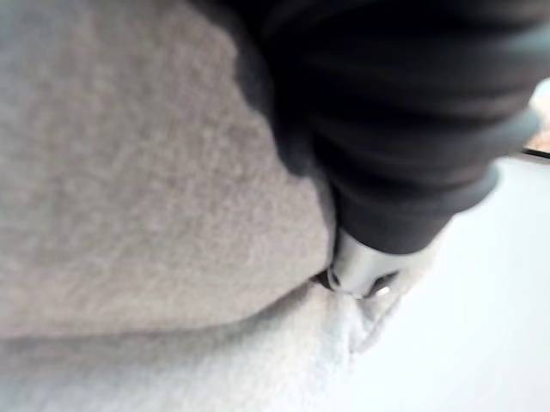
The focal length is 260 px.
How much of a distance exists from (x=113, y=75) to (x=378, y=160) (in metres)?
0.052

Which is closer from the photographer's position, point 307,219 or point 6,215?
point 6,215

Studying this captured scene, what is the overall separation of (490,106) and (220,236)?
0.193 ft

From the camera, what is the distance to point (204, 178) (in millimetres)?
56

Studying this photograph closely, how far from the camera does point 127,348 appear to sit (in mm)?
60

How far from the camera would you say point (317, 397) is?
0.334 ft

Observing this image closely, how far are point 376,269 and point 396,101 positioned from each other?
0.049 meters

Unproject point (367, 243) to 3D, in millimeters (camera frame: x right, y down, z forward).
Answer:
(24, 8, 74)

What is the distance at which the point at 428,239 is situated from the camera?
7.5 cm

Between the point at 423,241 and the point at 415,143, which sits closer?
the point at 415,143

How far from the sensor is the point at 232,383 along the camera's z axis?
75 mm

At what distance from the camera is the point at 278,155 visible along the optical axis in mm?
64

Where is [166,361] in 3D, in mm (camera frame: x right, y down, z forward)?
(-29, 37, 64)

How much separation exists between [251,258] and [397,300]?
0.239ft

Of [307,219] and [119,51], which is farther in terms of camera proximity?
[307,219]

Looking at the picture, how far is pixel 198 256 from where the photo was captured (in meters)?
0.062

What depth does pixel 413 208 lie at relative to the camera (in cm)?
6.2

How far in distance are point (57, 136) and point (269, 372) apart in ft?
0.268

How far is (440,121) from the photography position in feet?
0.155

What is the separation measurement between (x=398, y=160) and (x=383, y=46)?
2.1cm

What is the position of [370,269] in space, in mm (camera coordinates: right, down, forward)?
(27, 17, 80)
